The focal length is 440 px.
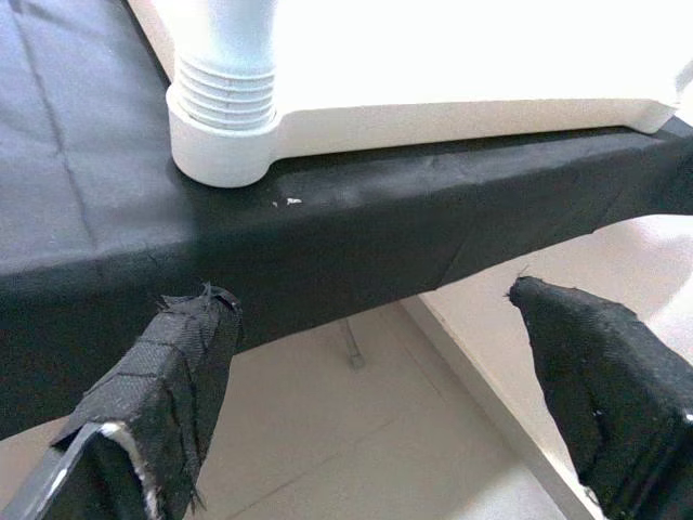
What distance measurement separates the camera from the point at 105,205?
0.606 feet

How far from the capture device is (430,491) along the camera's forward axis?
85.0 cm

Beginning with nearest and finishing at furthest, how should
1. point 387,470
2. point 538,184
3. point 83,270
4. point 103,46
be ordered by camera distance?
point 83,270 < point 103,46 < point 538,184 < point 387,470

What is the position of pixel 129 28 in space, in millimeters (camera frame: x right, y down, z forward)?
(-139, -145, 274)

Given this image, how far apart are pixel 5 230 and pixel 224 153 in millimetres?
88

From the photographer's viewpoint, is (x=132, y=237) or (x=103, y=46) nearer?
(x=132, y=237)

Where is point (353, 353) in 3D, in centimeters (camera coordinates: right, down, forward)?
(0.6, 20.5, 95.2)

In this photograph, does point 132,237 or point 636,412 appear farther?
point 132,237

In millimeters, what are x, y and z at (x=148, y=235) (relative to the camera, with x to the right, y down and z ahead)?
(-84, -10, 182)

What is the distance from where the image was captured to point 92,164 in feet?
0.64

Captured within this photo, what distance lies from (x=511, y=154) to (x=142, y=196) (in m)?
0.27

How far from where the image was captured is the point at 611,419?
0.233ft

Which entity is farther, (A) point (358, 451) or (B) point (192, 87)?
(A) point (358, 451)

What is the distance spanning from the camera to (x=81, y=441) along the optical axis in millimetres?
57

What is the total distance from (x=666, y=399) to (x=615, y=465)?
0.050 ft

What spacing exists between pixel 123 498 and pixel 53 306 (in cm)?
13.3

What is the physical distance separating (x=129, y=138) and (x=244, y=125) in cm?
6.5

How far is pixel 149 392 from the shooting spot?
0.208 feet

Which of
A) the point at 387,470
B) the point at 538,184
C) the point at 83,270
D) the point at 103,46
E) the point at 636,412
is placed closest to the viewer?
the point at 636,412

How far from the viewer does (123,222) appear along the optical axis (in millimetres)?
182

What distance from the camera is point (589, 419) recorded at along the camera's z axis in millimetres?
76

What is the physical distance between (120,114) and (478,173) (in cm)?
22.1

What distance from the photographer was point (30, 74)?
22.0 centimetres
